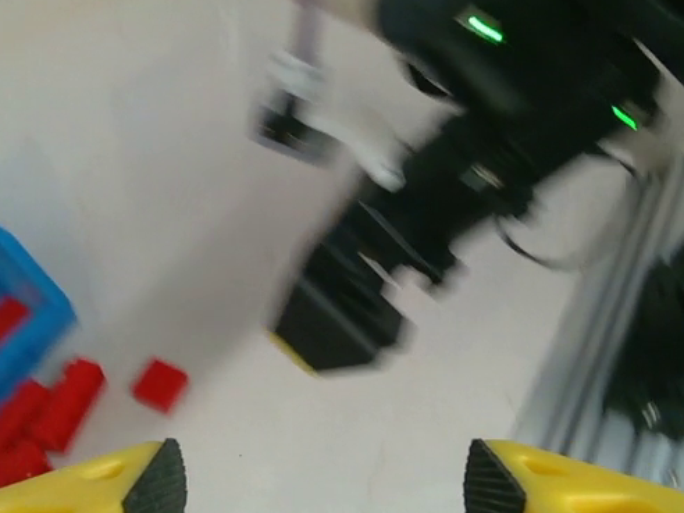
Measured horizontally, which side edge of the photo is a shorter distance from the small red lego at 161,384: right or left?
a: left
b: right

a

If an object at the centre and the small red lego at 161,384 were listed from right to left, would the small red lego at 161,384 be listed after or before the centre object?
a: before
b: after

b

